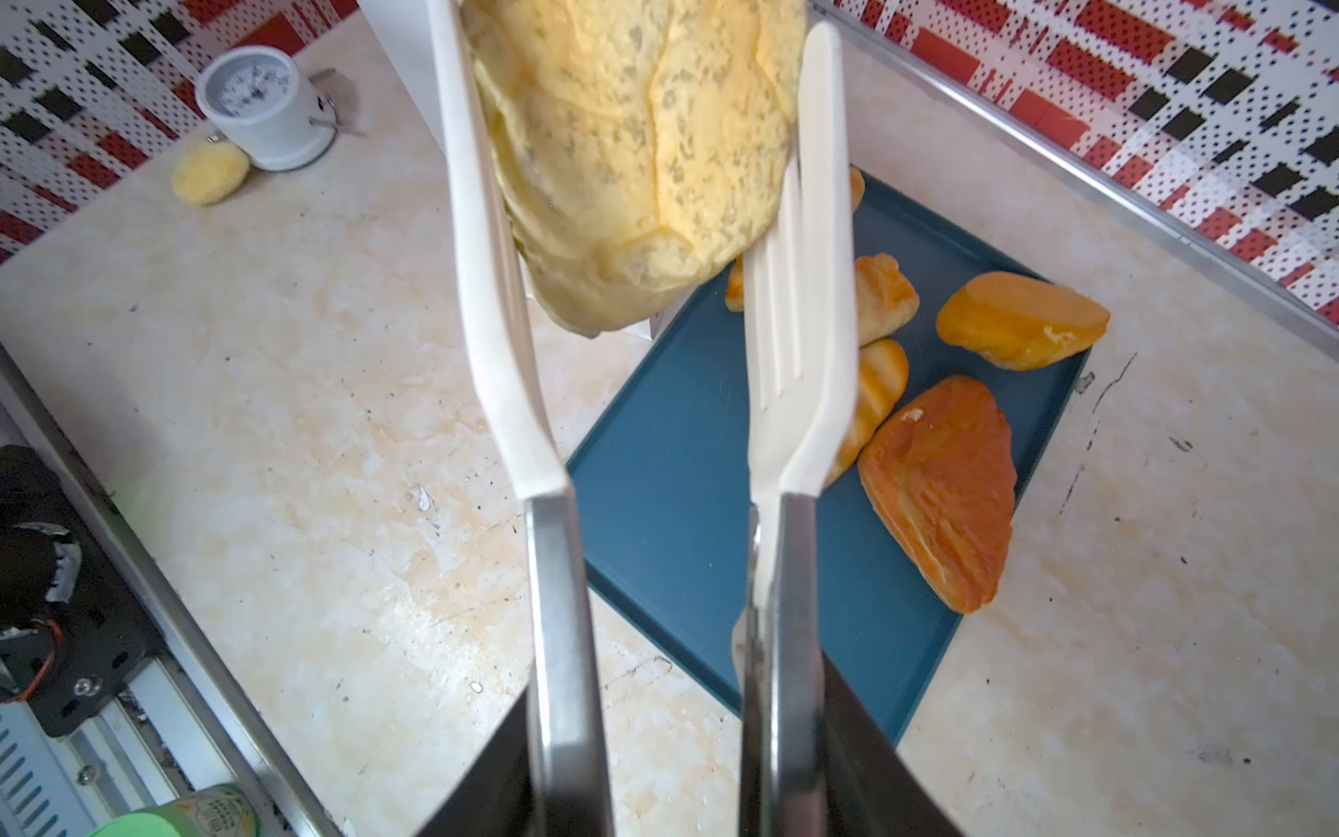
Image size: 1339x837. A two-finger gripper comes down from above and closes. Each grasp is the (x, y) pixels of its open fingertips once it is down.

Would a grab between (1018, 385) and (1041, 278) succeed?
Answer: Yes

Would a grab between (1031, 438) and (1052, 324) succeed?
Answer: No

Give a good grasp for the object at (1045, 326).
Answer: [[1013, 269], [1016, 386]]

